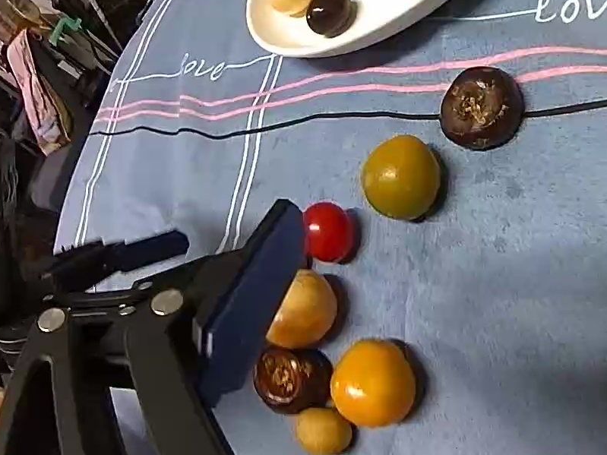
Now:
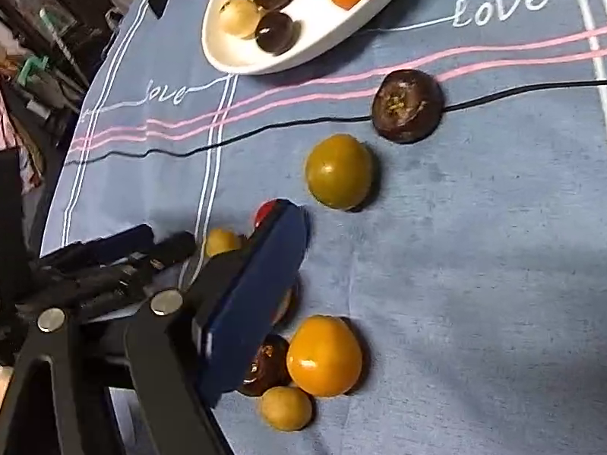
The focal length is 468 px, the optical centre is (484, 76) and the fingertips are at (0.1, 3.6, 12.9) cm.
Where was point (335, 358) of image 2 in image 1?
[388, 388]
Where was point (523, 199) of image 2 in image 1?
out of view
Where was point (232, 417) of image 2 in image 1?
[266, 439]
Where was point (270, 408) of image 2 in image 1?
[307, 432]
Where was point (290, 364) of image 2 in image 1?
[335, 390]
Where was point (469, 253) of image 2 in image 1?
[548, 282]
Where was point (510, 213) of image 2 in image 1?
[597, 240]
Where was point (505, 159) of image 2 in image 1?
[595, 179]
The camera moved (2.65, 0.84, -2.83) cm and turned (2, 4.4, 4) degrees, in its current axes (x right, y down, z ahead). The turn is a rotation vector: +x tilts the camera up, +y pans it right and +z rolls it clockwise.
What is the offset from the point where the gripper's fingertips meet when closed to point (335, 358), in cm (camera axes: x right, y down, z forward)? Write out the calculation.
Match in image 1: (388, 388)
Lens distortion: too large to triangulate
Estimated depth ~ 18.1 cm
Right of the camera ~ -6.9 cm
Down from the camera ~ 13.1 cm
From the fingertips = (right, down, depth) - fingertips = (-6.9, 13.1, 18.1) - (0.1, 3.6, 12.9) = (-7.0, 9.5, 5.2) cm
Between the fingers? no
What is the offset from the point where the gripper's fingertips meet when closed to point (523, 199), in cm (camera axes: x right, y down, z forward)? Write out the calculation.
Match in image 1: out of view, so can't triangulate
Estimated depth ~ 21.4 cm
Right of the camera ~ 1.9 cm
Down from the camera ~ 5.8 cm
From the fingertips = (right, down, depth) - fingertips = (1.9, 5.8, 21.4) - (0.1, 3.6, 12.9) = (1.8, 2.2, 8.5) cm
Between the fingers? no
